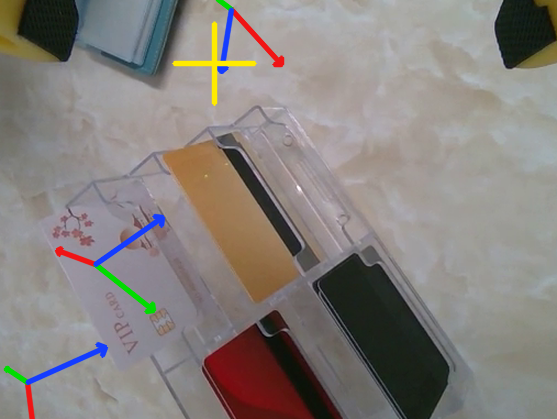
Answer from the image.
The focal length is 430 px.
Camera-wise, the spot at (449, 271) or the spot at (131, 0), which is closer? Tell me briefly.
It's the spot at (449, 271).
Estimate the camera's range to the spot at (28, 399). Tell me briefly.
It's 15.8 in away.
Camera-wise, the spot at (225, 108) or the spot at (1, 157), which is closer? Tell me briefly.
The spot at (225, 108), it seems.
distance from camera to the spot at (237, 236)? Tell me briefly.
Its depth is about 8.9 in.
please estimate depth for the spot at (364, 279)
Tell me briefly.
Somewhere near 9.6 in.
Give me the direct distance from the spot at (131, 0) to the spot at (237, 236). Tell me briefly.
Close to 7.6 in.
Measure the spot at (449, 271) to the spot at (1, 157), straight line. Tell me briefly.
Best guess: 15.1 in.
